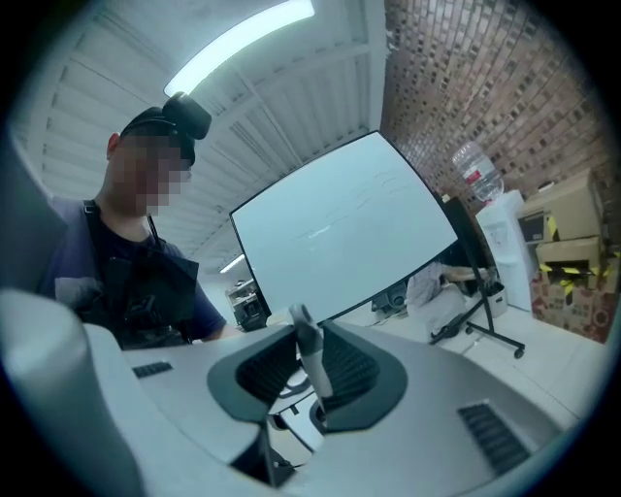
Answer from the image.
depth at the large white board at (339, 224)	0.76m
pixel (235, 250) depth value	3.99m
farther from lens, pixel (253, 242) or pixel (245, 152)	pixel (245, 152)
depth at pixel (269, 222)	0.84m
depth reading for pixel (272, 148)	1.82m
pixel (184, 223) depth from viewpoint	2.16m
